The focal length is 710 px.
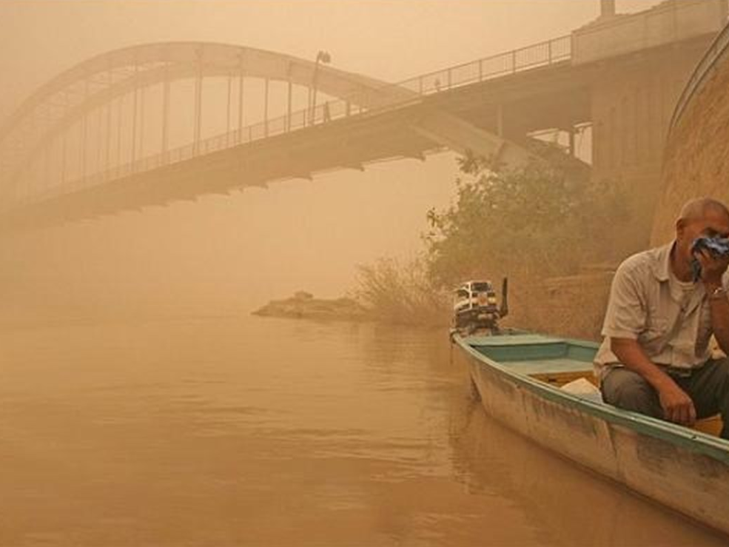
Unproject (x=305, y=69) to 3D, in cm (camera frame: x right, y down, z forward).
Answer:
(-352, -1214, 4260)

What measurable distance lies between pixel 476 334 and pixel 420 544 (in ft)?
24.6

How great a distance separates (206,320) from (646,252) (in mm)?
23605

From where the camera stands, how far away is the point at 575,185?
1982 cm

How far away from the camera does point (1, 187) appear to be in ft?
228

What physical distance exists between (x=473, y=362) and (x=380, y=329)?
14174 millimetres

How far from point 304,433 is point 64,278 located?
74418 mm

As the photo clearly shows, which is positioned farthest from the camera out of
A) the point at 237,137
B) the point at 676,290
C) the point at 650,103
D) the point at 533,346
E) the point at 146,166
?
the point at 146,166

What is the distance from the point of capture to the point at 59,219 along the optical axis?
54165 mm

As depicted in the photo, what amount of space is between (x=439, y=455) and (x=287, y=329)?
15165 millimetres

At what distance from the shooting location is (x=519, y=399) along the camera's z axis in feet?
17.9

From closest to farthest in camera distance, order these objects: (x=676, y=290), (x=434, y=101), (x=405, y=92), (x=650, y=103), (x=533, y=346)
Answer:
(x=676, y=290) → (x=533, y=346) → (x=650, y=103) → (x=434, y=101) → (x=405, y=92)

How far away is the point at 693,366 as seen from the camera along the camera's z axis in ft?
11.5

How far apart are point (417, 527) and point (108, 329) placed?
17236 mm

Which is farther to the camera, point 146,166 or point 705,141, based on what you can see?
point 146,166

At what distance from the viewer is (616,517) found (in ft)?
12.7

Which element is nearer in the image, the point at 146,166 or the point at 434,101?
the point at 434,101

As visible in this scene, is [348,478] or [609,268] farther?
[609,268]

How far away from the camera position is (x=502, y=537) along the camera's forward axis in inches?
142

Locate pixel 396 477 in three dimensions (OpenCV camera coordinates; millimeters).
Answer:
(211, 1352, 4715)

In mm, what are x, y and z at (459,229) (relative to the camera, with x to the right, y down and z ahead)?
(2764, -1263, 20561)

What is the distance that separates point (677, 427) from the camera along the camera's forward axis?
130 inches

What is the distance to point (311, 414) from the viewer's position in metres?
6.98
